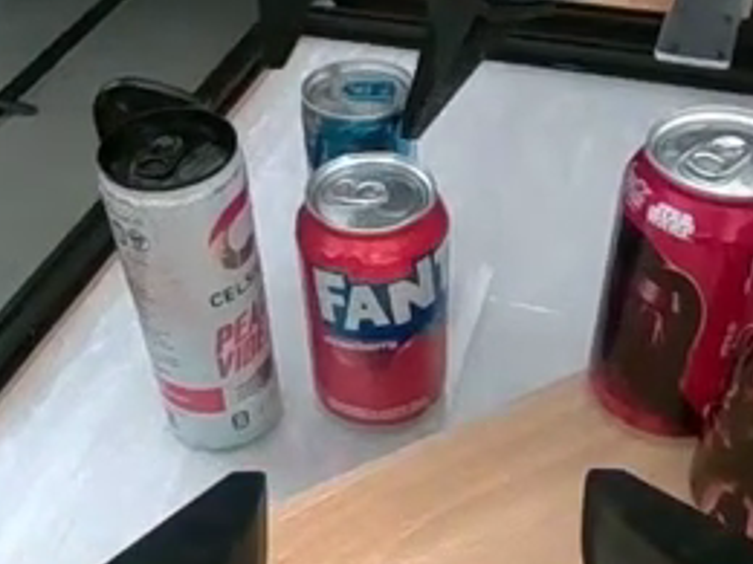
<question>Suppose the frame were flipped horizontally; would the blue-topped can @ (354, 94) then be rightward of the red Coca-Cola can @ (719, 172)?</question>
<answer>Yes</answer>
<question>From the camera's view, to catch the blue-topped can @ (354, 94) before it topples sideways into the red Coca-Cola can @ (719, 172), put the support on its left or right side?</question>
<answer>Right</answer>
